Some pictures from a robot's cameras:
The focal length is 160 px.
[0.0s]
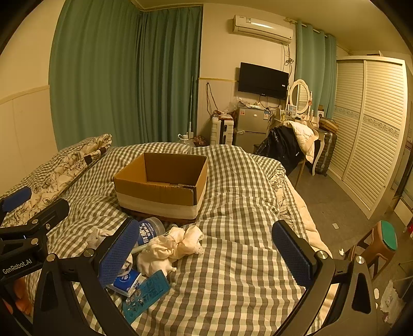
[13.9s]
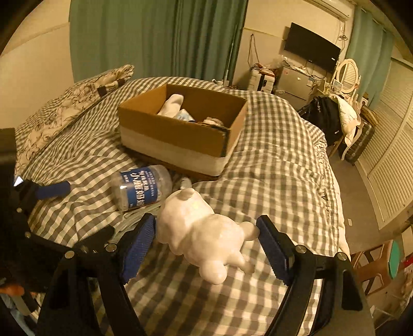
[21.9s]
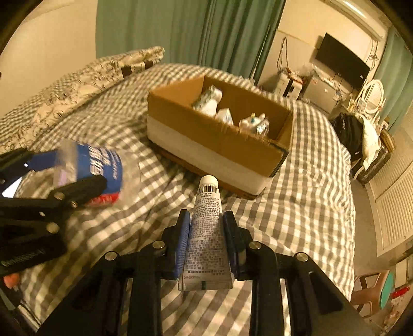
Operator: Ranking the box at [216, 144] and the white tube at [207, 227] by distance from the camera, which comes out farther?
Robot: box
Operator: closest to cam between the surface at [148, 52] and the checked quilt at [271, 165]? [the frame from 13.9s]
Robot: checked quilt at [271, 165]
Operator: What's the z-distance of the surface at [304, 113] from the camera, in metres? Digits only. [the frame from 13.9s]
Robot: 1.02
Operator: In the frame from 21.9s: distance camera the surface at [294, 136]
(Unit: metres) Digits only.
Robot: 0.34
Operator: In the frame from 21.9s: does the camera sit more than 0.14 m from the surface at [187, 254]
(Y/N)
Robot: N.
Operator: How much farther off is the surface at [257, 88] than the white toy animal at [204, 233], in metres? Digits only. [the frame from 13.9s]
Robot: 1.42
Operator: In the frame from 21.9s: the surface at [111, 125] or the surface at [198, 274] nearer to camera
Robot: surface at [198, 274]
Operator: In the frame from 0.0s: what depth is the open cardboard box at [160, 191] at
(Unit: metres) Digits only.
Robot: 0.34
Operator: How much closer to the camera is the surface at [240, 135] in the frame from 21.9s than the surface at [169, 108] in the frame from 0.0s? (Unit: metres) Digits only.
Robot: 2.04
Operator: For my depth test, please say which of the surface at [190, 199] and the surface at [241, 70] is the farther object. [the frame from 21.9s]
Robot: surface at [241, 70]
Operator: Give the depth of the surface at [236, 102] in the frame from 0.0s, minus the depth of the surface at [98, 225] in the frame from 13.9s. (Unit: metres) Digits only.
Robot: 1.90
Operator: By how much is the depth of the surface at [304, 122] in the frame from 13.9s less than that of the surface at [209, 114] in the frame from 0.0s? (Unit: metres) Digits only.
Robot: 1.69
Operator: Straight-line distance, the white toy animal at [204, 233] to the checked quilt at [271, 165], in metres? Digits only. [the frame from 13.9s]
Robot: 0.22
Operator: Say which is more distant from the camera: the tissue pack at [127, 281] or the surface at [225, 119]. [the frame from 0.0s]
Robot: surface at [225, 119]
